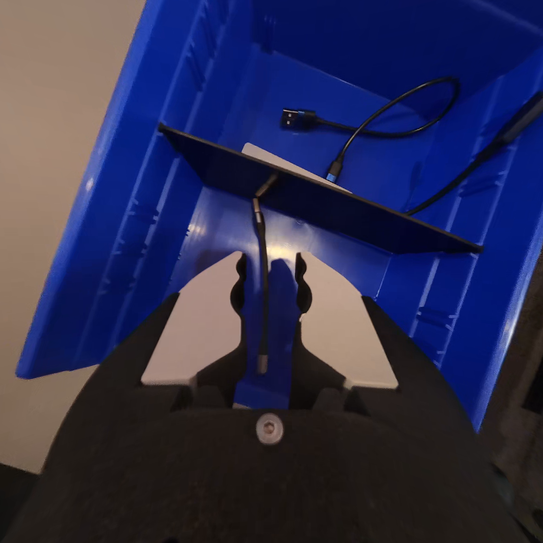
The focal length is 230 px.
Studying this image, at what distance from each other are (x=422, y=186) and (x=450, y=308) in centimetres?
11.9

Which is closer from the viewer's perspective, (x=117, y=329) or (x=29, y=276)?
(x=117, y=329)

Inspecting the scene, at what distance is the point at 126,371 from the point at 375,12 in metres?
0.25

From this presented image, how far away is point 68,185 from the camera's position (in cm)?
19.4

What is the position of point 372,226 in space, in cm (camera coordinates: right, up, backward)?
(7.2, 3.2, -16.2)

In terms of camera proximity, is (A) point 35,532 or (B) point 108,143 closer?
(A) point 35,532

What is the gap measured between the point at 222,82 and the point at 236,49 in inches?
1.15

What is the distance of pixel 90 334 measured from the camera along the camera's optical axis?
0.13 m

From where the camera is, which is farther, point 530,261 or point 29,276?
point 29,276

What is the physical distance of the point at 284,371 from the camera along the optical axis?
0.682 feet

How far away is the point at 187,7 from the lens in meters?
0.12

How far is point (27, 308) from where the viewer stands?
0.19 meters

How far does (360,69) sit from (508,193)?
0.499 feet

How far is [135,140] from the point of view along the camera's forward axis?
11.3 centimetres

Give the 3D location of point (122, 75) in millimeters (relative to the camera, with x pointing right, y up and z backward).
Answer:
(-65, 85, -99)

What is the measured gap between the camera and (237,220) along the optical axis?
20.2cm

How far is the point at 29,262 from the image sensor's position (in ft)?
0.63

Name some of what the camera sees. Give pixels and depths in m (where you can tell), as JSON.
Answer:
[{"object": "blue bin", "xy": [117, 205], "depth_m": 0.116}, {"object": "short black USB cable", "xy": [263, 279]}, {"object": "pale flat hub", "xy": [261, 151], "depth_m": 0.191}, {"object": "black divider", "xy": [352, 211], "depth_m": 0.150}, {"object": "USB plug", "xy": [296, 118], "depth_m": 0.194}]
